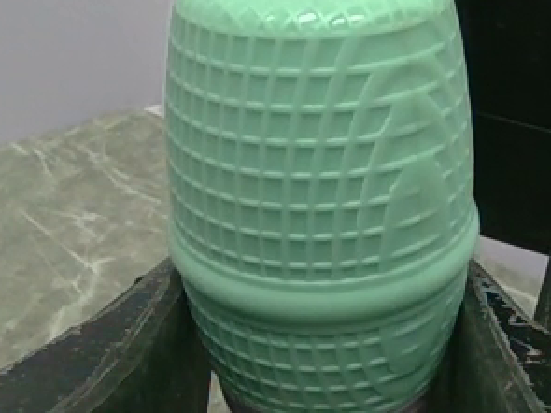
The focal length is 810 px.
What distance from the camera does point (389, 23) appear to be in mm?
87

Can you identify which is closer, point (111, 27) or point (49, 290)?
point (49, 290)

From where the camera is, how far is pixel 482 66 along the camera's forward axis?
0.21m

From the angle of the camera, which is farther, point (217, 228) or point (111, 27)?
point (111, 27)

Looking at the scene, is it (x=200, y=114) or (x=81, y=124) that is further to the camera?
(x=81, y=124)

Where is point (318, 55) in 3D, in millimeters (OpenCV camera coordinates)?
(5, -16, 86)

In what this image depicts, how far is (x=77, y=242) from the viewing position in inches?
25.07

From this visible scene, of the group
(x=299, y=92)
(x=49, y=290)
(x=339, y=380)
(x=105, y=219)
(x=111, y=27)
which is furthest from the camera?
(x=111, y=27)

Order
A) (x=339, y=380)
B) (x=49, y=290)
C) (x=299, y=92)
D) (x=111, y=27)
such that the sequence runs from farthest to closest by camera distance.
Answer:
(x=111, y=27), (x=49, y=290), (x=339, y=380), (x=299, y=92)

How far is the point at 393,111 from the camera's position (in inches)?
3.54

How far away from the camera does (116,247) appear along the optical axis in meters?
0.64

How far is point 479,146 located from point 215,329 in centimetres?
13.5

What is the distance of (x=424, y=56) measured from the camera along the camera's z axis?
0.09 meters

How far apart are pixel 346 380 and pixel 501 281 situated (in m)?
0.60

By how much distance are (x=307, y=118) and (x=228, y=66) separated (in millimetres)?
10

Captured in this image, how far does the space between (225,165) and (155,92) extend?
0.83 metres

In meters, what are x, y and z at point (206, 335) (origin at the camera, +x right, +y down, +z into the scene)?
(-0.009, 0.018, 0.114)

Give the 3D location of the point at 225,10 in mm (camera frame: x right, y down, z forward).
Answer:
(-5, -22, 90)

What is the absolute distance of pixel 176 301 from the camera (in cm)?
11.6

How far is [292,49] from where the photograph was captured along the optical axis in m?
0.09

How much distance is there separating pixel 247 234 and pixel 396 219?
0.02 meters

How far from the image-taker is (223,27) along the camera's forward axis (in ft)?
0.29

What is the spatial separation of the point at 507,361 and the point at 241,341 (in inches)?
1.38
